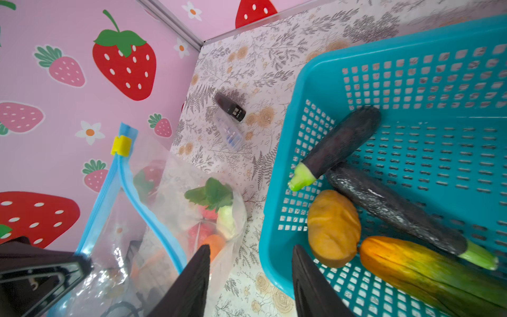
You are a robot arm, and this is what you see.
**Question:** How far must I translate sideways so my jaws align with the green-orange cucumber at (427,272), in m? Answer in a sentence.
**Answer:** Centering the tool tip on the green-orange cucumber at (427,272) calls for a sideways translation of 0.171 m right.

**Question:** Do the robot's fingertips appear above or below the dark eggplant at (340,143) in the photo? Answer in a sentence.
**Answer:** In the photo, the robot's fingertips are below the dark eggplant at (340,143).

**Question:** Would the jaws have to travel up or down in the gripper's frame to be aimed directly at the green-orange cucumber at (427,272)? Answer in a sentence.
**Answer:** In the gripper's frame, the vertical direction toward the green-orange cucumber at (427,272) is down.

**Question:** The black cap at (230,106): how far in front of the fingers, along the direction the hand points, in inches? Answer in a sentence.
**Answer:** The forward offset of the black cap at (230,106) from the gripper's fingertips along the gripper's axis is 13.7 in.

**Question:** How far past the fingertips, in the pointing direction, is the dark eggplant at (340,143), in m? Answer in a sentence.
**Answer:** The remaining forward travel before the fingers are even with the dark eggplant at (340,143) is 0.148 m.

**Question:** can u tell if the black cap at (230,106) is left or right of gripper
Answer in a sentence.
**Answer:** Measured against the claw, the black cap at (230,106) lies left.

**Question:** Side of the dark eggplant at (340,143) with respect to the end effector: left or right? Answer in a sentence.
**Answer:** Measured against the claw, the dark eggplant at (340,143) lies right.

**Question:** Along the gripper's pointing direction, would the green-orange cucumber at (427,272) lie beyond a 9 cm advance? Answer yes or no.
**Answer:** no

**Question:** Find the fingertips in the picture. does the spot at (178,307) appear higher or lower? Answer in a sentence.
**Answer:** In the picture, the spot at (178,307) appears lower than the fingertips.

